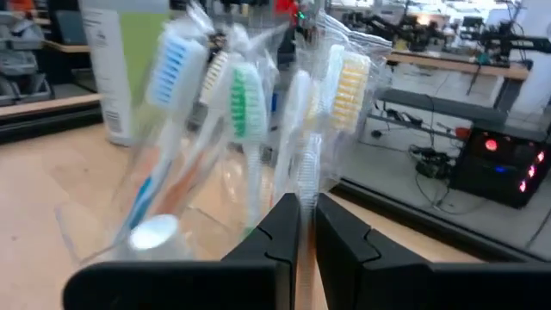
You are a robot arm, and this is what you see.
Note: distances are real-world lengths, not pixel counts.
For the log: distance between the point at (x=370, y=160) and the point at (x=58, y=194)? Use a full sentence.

A string stretched from the point at (x=370, y=160) to the point at (x=58, y=194) would measure 2271 mm.

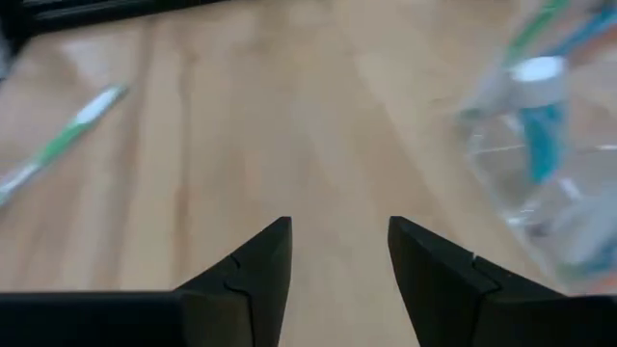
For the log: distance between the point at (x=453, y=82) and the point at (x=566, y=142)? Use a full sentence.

A string stretched from the point at (x=453, y=82) to the point at (x=566, y=142) would measure 111 mm.

